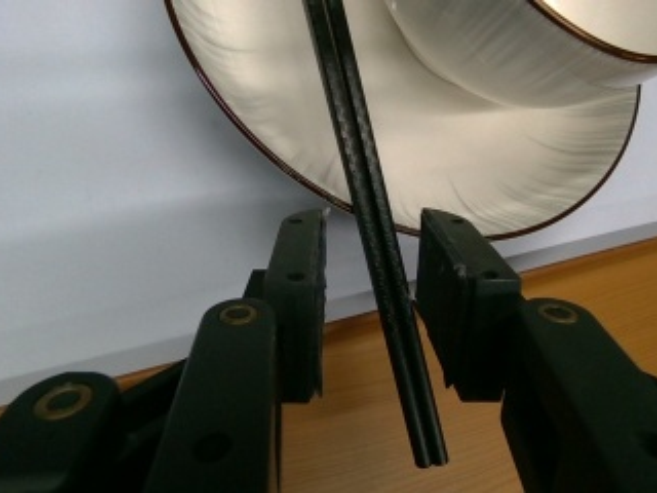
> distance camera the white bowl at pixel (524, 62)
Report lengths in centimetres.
11.7
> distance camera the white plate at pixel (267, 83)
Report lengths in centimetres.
14.8
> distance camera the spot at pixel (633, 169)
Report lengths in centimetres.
20.1
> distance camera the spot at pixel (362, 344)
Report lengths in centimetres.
14.3
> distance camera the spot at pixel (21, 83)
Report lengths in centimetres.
13.3
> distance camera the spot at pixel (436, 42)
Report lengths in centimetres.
13.1
